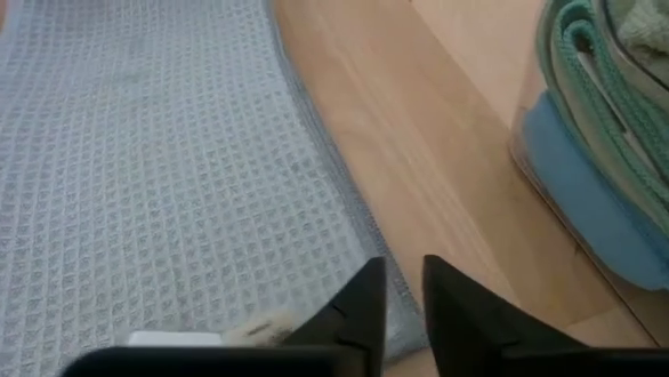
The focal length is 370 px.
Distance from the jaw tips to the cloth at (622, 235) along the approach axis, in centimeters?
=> 2.5cm
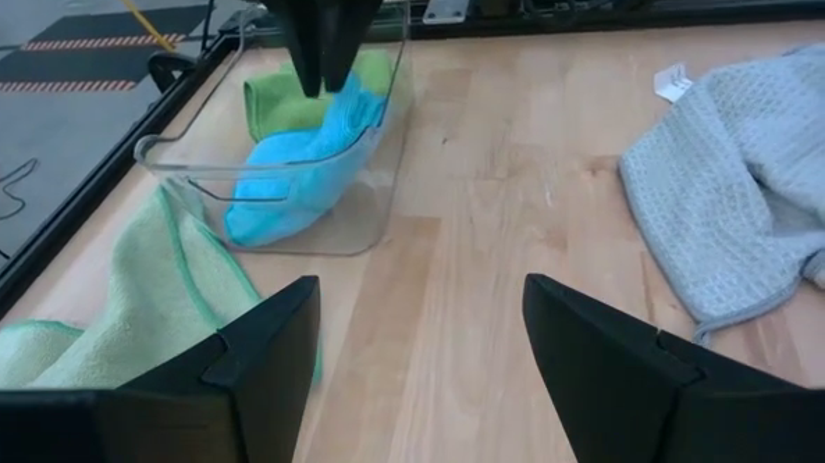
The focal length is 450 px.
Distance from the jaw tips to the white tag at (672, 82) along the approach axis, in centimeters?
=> 32.7cm
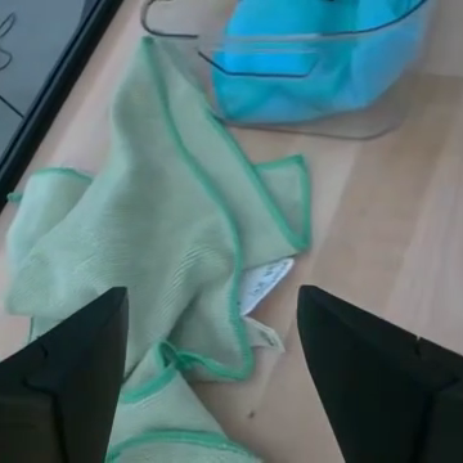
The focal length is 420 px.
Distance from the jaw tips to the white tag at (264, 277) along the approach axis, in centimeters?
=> 14.5cm
